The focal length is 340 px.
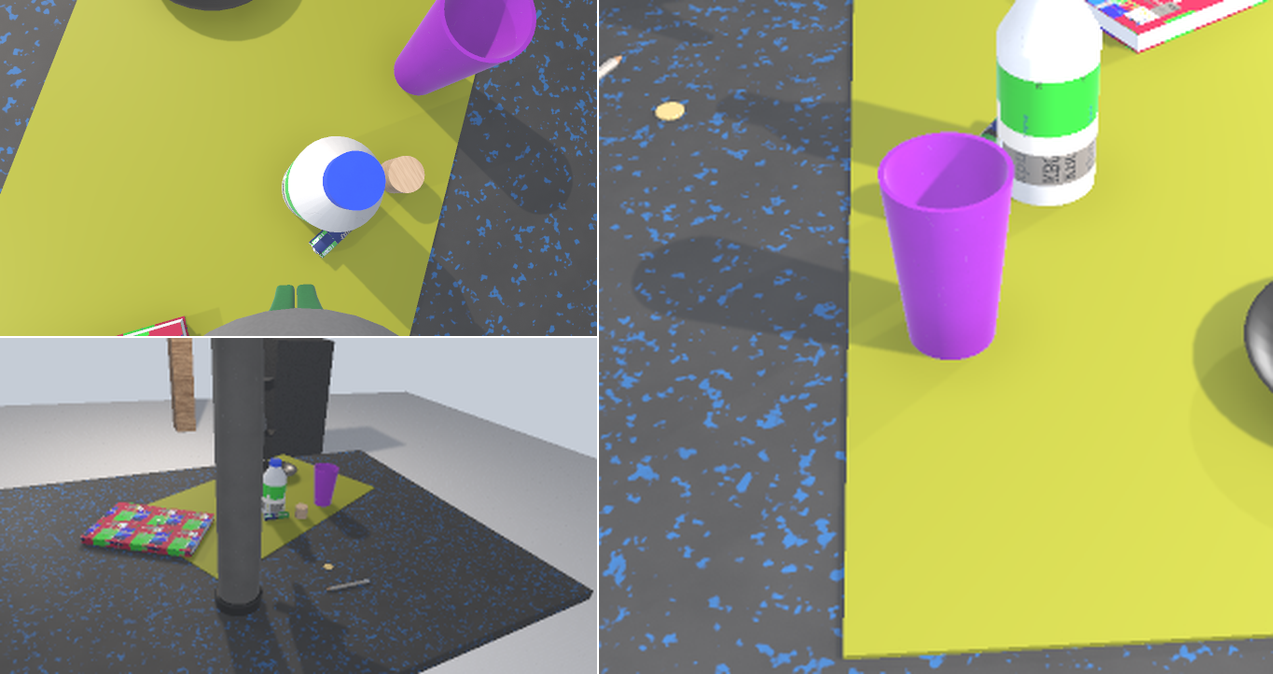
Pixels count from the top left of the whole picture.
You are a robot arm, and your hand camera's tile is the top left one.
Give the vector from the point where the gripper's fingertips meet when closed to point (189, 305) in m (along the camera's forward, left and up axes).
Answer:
(0.170, 0.093, -0.071)

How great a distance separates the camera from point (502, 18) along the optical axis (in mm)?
256

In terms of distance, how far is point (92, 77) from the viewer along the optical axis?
0.306 metres

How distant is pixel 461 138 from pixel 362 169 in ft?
0.697

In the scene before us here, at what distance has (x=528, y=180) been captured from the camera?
13.45 inches

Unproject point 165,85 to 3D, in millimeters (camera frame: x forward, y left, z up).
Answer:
(312, 121, 74)

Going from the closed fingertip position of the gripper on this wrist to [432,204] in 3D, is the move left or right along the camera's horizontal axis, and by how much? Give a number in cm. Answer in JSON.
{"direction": "right", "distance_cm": 12.8}

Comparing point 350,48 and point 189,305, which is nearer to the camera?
point 189,305

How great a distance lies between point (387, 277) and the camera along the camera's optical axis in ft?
1.040

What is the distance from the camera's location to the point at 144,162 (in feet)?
0.999

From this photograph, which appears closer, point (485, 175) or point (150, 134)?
point (150, 134)

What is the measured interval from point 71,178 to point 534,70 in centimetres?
45.5

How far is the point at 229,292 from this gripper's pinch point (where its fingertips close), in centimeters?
19.4

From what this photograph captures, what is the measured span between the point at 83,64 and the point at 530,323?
0.481m

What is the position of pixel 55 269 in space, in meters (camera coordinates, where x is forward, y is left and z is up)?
(0.290, 0.205, -0.085)

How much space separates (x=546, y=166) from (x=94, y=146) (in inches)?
16.92

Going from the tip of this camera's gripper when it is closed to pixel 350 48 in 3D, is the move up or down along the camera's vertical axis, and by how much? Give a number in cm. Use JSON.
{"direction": "up", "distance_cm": 16.3}

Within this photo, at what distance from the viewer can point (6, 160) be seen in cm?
29.6

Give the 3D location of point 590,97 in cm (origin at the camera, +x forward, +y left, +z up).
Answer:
(35.6, -30.3, 7.3)

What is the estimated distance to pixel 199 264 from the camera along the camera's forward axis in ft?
0.990

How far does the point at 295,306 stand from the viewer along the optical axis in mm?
307

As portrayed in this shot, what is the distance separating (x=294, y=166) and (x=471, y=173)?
21.2 cm

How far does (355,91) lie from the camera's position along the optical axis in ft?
1.079

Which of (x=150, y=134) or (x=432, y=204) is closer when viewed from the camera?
(x=150, y=134)
